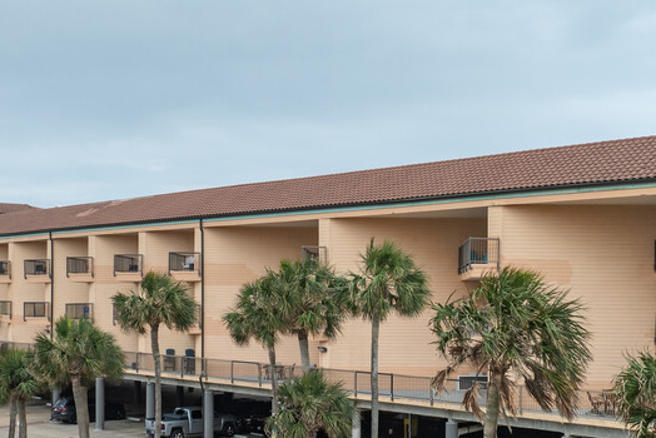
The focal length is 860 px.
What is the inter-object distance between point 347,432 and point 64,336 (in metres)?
13.8

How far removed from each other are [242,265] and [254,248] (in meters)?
1.17

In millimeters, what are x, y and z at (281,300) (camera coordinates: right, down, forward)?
(-1375, 2461, 25866)

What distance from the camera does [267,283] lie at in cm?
2608

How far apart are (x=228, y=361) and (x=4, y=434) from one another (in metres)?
16.0

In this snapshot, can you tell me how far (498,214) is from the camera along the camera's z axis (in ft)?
104

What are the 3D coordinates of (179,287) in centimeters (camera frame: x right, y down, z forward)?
(-546, 258, 3273)

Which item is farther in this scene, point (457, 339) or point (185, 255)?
point (185, 255)

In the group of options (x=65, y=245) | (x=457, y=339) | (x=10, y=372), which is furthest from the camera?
(x=65, y=245)

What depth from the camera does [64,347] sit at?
3407 centimetres

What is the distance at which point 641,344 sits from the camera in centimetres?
3128

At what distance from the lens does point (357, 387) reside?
34982mm

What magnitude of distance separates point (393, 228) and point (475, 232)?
3.78 meters

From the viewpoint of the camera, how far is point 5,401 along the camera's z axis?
39.2 m

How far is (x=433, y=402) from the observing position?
31.2m

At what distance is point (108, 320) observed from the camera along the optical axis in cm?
5324

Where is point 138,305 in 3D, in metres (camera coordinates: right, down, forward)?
(-6.73, 3.16, 31.63)

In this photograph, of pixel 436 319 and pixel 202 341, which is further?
pixel 202 341

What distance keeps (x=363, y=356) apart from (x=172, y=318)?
10.4 m

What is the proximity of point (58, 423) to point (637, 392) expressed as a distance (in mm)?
48753

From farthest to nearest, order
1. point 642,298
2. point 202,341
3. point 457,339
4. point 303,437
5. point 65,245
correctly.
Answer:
point 65,245, point 202,341, point 642,298, point 303,437, point 457,339

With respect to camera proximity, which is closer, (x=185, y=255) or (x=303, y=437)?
(x=303, y=437)

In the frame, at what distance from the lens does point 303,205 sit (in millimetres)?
39722
